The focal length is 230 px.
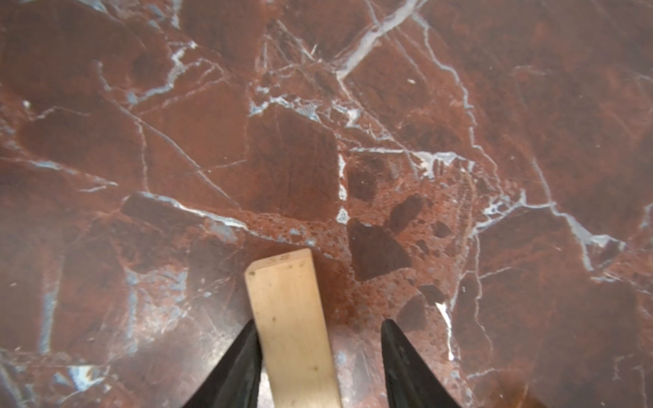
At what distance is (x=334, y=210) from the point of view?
0.100 m

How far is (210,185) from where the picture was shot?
94mm

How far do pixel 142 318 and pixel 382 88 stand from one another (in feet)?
0.442

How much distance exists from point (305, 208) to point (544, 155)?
0.115 m

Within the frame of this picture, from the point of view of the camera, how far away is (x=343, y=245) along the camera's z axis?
101mm

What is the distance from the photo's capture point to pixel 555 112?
0.359 feet

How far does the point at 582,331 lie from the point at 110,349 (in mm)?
217

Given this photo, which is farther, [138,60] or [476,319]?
[476,319]

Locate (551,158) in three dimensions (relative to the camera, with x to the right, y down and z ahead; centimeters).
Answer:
(10.7, -2.0, 11.0)

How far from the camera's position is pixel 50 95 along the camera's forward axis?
0.285 ft

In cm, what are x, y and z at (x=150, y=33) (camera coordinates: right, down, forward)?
(-6.9, -6.2, 8.9)

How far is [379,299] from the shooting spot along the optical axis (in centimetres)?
10.4

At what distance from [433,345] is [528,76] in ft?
0.409

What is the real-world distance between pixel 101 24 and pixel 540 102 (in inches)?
7.42

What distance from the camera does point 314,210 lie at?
0.326ft

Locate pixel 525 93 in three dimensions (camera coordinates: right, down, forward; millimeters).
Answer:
(92, -48, 107)

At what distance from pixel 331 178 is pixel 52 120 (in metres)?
0.110

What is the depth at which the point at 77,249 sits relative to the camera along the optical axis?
3.55 inches

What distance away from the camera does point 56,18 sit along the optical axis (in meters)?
0.086
